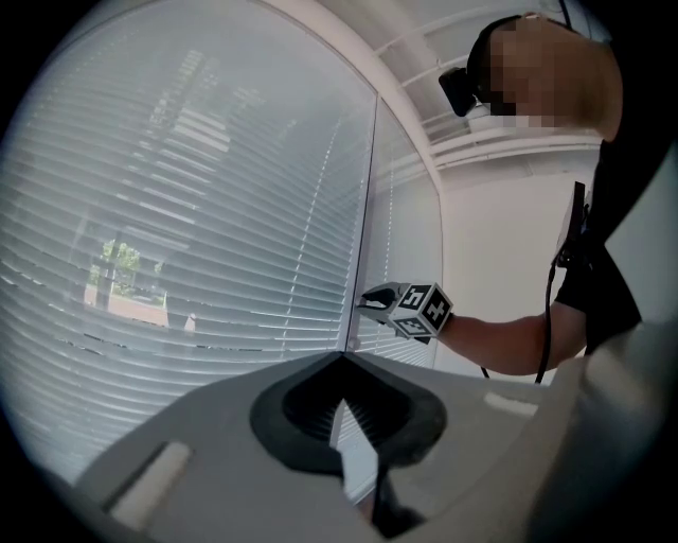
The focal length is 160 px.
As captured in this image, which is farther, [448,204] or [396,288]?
[448,204]

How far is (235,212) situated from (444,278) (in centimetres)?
141.1

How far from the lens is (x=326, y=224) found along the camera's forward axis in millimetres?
406

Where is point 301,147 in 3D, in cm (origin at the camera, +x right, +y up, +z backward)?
(-10.6, 32.4, -35.1)

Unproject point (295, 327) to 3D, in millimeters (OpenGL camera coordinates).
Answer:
(-101, -120, -328)

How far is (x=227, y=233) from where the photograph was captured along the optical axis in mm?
241

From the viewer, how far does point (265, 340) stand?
0.916 ft

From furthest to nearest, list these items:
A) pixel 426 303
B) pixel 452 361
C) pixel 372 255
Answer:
1. pixel 452 361
2. pixel 372 255
3. pixel 426 303

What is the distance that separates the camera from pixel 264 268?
0.948ft

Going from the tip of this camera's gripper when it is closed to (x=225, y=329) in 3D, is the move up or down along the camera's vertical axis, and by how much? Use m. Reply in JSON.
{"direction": "down", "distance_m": 0.045}

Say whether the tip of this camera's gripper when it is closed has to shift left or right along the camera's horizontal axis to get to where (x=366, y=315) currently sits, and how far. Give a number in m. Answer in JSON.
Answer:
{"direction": "right", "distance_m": 0.048}

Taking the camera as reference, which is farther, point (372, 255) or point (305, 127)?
point (372, 255)

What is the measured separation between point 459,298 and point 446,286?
138 millimetres

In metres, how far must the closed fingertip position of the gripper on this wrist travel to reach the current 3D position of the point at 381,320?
0.236

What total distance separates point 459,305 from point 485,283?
0.267 m

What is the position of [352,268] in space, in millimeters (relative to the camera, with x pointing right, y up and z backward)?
(30, 8, -464)

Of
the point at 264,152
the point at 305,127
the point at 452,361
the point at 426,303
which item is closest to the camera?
the point at 426,303

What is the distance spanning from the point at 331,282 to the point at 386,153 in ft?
2.318

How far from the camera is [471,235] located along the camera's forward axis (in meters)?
1.105

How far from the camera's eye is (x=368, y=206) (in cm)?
53.3

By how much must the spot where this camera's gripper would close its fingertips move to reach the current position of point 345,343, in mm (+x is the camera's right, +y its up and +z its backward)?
(3, -147, -315)

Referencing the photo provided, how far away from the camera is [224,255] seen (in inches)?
9.33

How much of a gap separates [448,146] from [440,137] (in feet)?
0.715

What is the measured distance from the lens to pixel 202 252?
0.212 metres

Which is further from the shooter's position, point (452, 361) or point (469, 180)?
point (469, 180)

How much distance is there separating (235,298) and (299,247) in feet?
0.548

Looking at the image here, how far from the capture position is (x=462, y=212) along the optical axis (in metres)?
1.188
